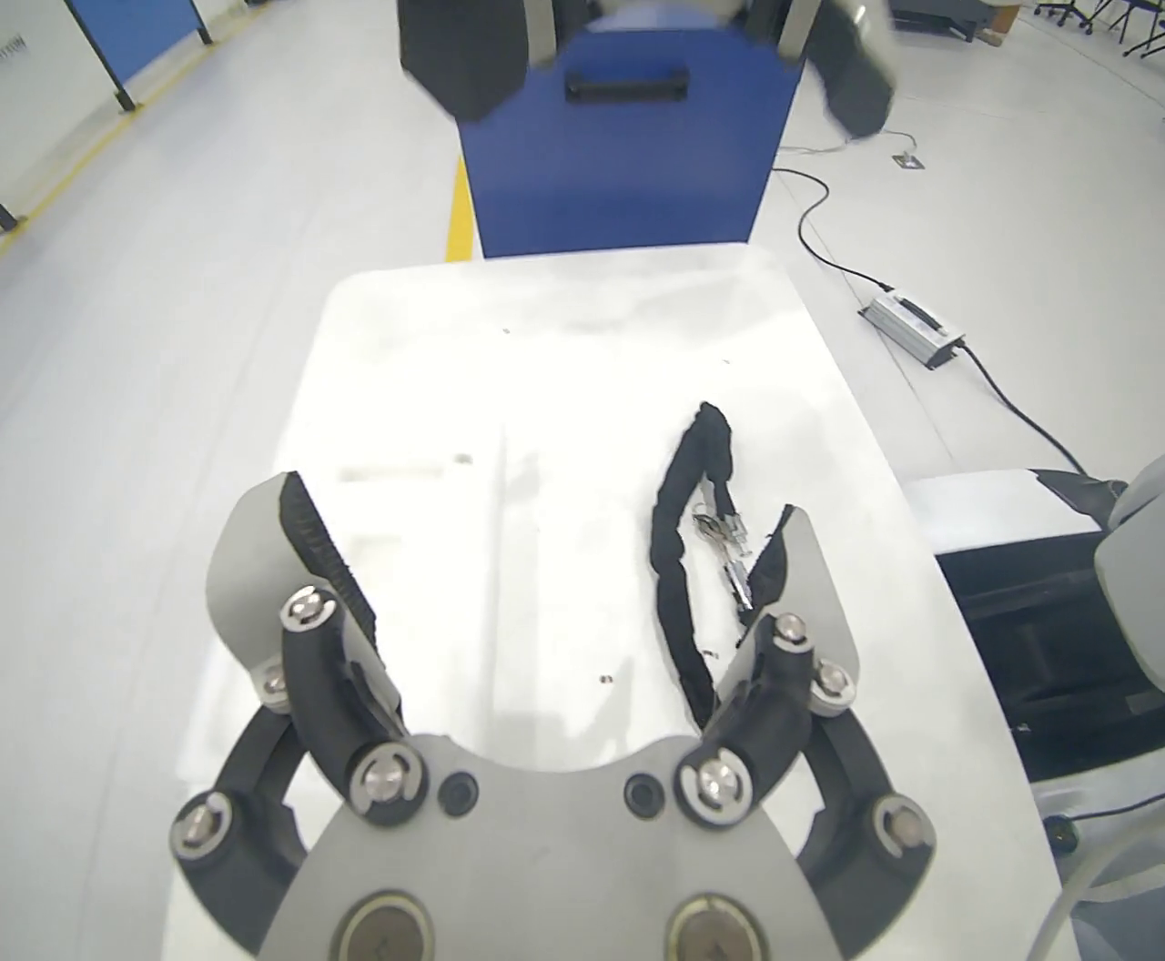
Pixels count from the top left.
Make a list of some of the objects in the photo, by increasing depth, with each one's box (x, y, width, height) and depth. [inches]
1. blue cabinet: [460, 28, 340, 229]; 20.5 in
2. silver power adapter: [859, 289, 104, 80]; 48.6 in

